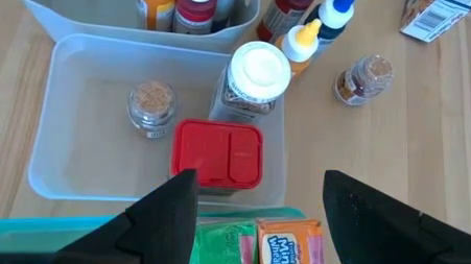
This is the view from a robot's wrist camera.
### If this picture were projected onto a translucent screen, which side would the small spice jar at <151, 104> be on for someone watching from behind it: right or left?
right

### Treating the picture as a map oriented with north at the top, which is further south: the small spice jar at <151, 104> or the red-lidded jar at <218, 146>?
the red-lidded jar

### Would the small spice jar at <151, 104> appear on the right or left if this photo were shown unmirrored?
left

